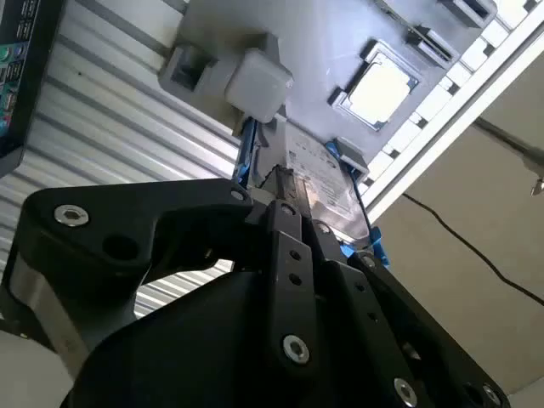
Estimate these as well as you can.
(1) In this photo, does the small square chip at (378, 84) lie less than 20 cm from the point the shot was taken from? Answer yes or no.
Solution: No
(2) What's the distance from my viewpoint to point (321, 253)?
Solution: Approximately 11.1 cm
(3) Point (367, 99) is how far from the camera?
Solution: Approximately 30.5 cm
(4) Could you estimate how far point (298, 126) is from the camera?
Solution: Approximately 33.1 cm
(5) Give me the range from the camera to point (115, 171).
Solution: Approximately 36.0 cm
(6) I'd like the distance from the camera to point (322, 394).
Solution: Approximately 6.8 cm
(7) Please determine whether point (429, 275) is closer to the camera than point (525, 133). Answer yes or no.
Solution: No
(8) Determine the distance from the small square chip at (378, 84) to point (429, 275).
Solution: Approximately 152.8 cm
